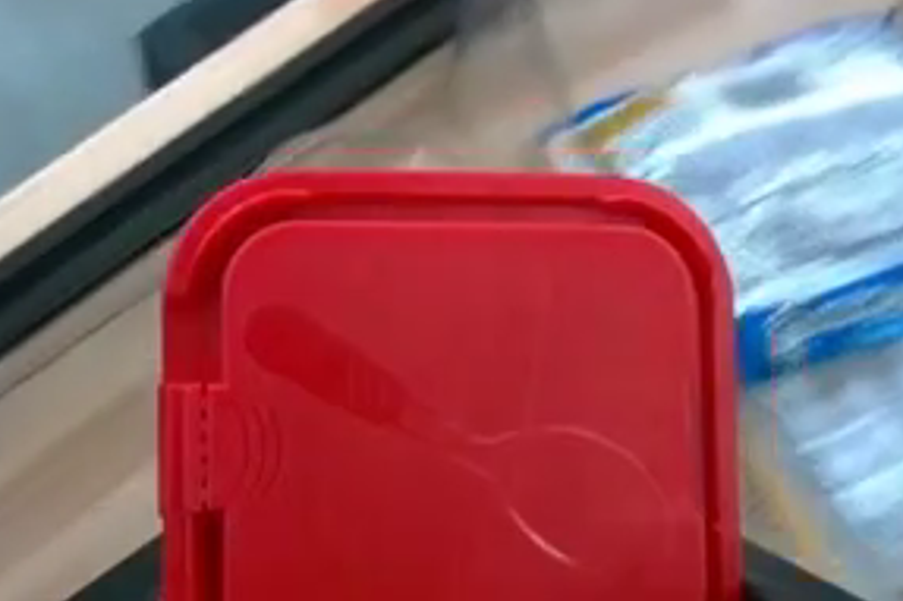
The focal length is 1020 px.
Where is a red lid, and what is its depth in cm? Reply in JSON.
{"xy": [451, 589], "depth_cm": 7.8}
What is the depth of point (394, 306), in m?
0.08
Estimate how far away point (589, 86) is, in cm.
34.5
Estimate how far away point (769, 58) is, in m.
0.32
